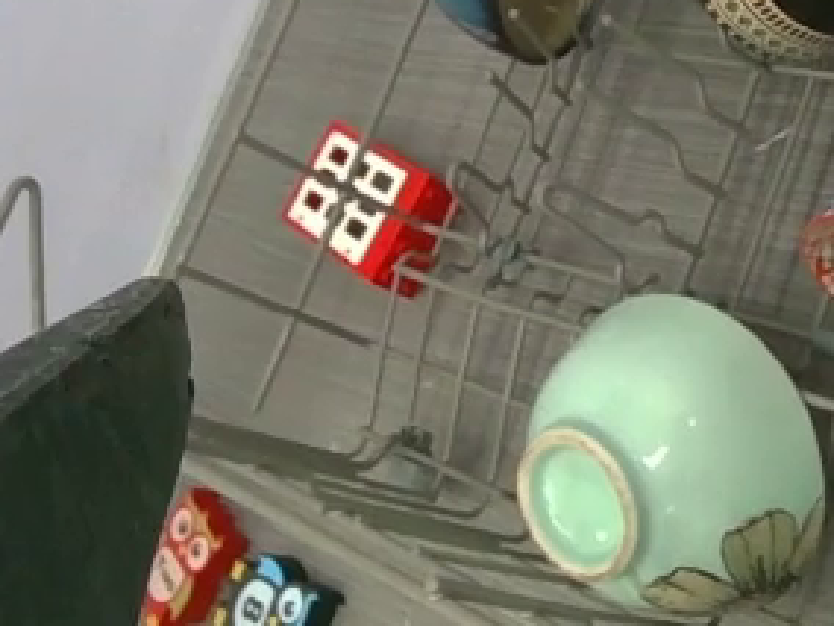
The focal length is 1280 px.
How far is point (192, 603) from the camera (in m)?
0.678
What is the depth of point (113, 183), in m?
0.892
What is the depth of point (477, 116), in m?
0.701
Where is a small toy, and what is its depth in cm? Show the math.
Pixel: (368, 180)
Opposite edges: (343, 261), (401, 155)
Span in the image = √((401 − 343)² + (261 − 155)²) = 121 px
Actual span ≈ 6.4 cm
Depth = focal length × actual span / span in the image = 1280 × 6.4 / 121 = 67.7 cm
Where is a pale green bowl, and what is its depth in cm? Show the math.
Pixel: (673, 465)
Opposite edges: (655, 610), (694, 301)
Span in the image = √((694 − 655)² + (610 − 301)²) = 311 px
Actual span ≈ 10.5 cm
Depth = focal length × actual span / span in the image = 1280 × 10.5 / 311 = 43.2 cm
